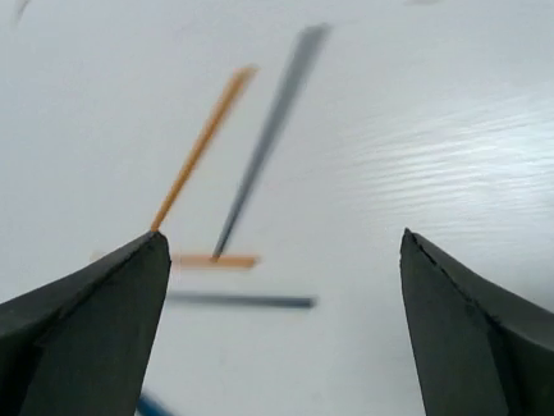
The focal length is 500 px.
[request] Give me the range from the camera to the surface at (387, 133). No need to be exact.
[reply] 13 in
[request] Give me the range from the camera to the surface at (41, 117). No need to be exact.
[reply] 21 in
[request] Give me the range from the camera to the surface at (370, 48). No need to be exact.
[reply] 13 in
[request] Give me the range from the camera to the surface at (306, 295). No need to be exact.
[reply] 14 in
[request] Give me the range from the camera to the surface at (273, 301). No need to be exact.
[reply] 14 in
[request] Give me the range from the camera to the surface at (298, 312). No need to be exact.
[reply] 14 in
